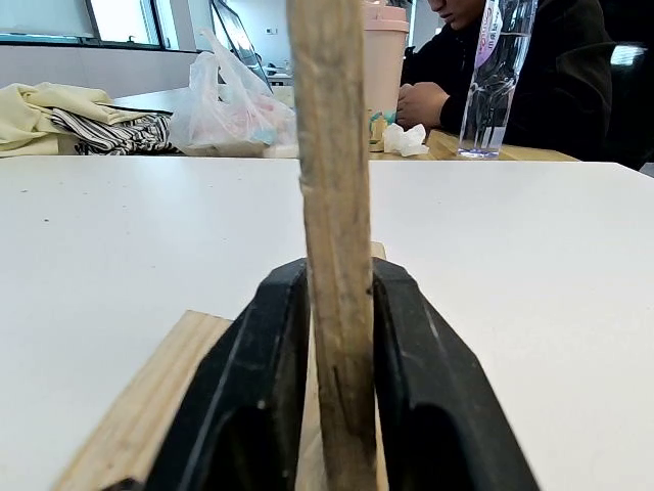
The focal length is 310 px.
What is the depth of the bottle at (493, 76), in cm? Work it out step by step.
Actual size ≈ 5.9 cm
Endpoints: (473, 72), (517, 82)
Apparent size = √((517 − 473)² + (82 − 72)²) = 45 px
Distance from the camera = focal length × actual size ÷ apparent size = 310 × 5.9 ÷ 45 = 40.6 cm
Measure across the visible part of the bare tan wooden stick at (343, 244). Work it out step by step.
Actual size ≈ 1.2 cm
Endpoints: (308, 246), (369, 243)
Apparent size = √((369 − 308)² + (246 − 243)²) = 61 px
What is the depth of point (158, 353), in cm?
12.4
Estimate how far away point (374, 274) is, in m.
0.078
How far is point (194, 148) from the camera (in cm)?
41.3
